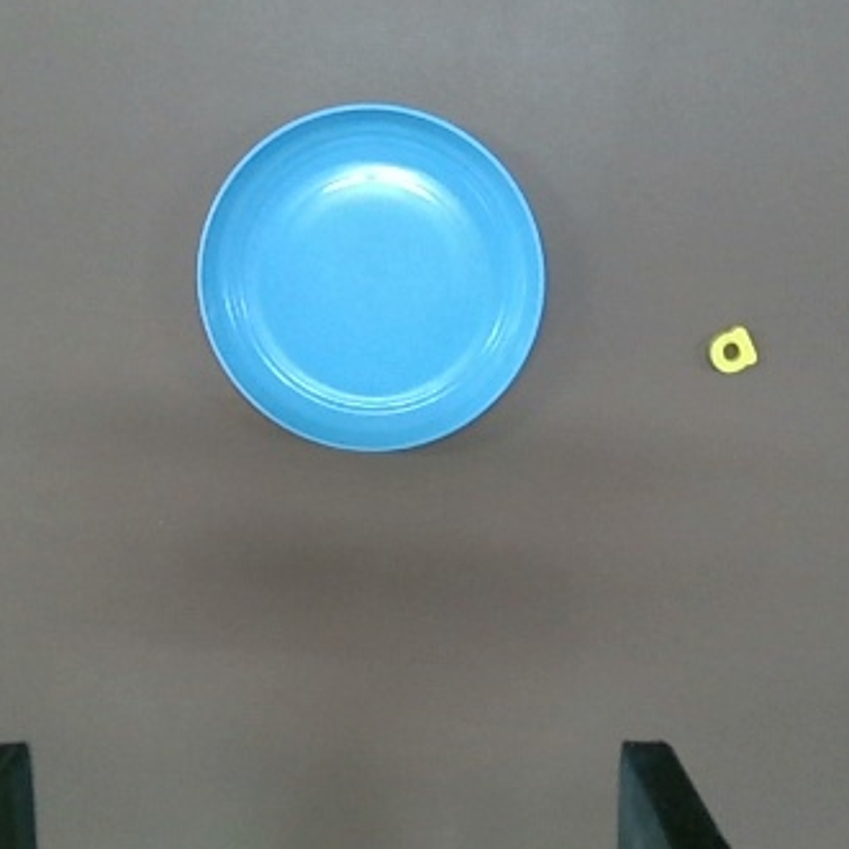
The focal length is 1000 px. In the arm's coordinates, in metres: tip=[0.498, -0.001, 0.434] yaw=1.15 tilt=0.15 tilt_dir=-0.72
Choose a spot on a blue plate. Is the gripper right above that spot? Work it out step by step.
Blue plate: pixel (370, 262)
Spot straight below the gripper: (407, 323)
Gap right in the picture ≈ -0.021 m
Gap up in the picture ≈ 0.035 m
Picture right, in the arm's axes = (cos(yaw), sin(yaw)) = (cos(1.15), sin(1.15)) = (0.408, 0.913)
Picture up, in the arm's axes = (-sin(yaw), cos(yaw)) = (-0.913, 0.408)
Move = gap right × picture right + gap up × picture up = -0.021 × (0.408, 0.913) + 0.035 × (-0.913, 0.408) = (-0.041, -0.005) m
Target = tip + move = (0.498, -0.001) + (-0.041, -0.005) = (0.457, -0.006) m
Distance to move = √((-0.041)² + (-0.005)²) = 0.041 m
Lined up (within 0.02 m)? 0.041 ≥ 0.02, so no
